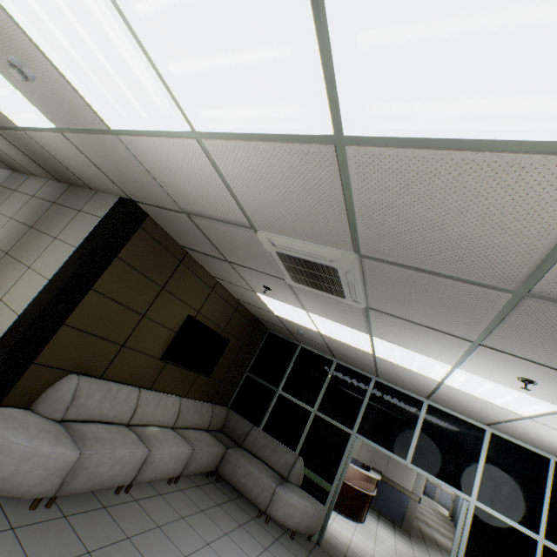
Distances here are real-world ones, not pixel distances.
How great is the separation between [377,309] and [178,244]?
312 cm

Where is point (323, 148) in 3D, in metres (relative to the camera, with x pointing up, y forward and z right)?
(0.66, 1.42, 0.23)

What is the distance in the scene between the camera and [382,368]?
518 centimetres

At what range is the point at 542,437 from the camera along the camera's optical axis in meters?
4.08

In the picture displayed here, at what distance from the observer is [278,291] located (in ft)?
13.4

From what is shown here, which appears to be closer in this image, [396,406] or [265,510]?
[265,510]

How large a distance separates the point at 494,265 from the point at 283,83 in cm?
146

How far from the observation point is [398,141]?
1.21 meters

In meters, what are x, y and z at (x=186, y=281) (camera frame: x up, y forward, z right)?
(-0.05, 4.74, -1.56)

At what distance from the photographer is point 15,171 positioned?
5.62 metres

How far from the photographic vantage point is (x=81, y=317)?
347cm

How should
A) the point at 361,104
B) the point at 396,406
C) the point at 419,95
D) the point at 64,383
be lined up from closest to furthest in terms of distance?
the point at 419,95, the point at 361,104, the point at 64,383, the point at 396,406

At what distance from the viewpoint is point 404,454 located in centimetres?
545

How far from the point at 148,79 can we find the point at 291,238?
1.44m

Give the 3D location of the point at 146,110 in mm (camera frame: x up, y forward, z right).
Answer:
(1109, 1843, -872)

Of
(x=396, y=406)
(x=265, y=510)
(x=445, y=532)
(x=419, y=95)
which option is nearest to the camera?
(x=419, y=95)

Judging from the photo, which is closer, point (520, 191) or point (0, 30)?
point (520, 191)

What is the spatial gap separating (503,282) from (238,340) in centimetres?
565

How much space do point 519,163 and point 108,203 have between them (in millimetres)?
4266

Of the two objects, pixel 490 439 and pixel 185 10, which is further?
pixel 490 439

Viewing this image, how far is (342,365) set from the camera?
21.7 feet

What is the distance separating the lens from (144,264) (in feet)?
13.1

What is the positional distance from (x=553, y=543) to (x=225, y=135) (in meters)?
7.27
